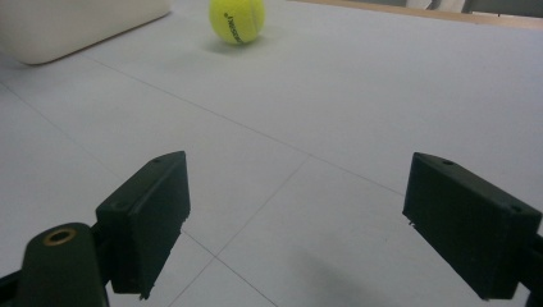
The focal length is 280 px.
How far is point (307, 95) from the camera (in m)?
0.25
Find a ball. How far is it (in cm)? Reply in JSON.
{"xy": [237, 19], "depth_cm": 30.9}
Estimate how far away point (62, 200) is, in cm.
18.6
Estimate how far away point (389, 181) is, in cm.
17.5
